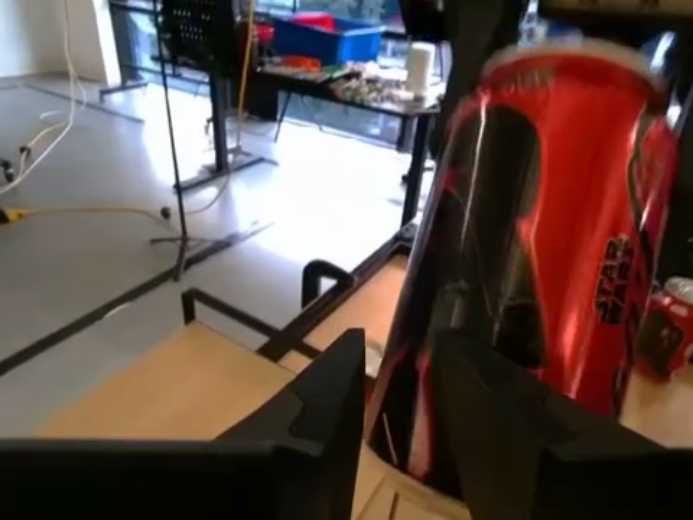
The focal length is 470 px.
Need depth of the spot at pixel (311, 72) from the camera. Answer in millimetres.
2272 mm
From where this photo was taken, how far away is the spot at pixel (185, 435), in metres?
0.293 m
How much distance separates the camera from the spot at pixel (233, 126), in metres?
3.451 m
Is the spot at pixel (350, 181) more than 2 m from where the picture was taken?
yes
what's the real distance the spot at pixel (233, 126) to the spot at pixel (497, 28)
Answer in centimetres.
353.0 cm
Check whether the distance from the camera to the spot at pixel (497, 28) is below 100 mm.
no
